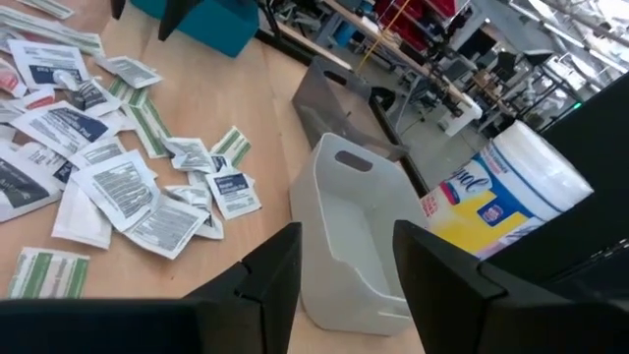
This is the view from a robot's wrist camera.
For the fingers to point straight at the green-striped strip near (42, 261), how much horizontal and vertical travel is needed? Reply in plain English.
17.7 centimeters left and 5.8 centimeters down in the tool frame.
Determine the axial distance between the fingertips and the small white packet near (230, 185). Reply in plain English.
20.3 centimeters in the pointing direction.
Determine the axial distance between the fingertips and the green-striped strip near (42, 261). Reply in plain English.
Around 6.5 centimeters to go.
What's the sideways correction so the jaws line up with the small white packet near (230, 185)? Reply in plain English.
9.8 centimeters left or so.
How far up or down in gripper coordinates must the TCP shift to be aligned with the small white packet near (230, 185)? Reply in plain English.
The TCP, moving up or down in the gripper frame to center on the small white packet near (230, 185), needs to go 6.3 centimeters down.
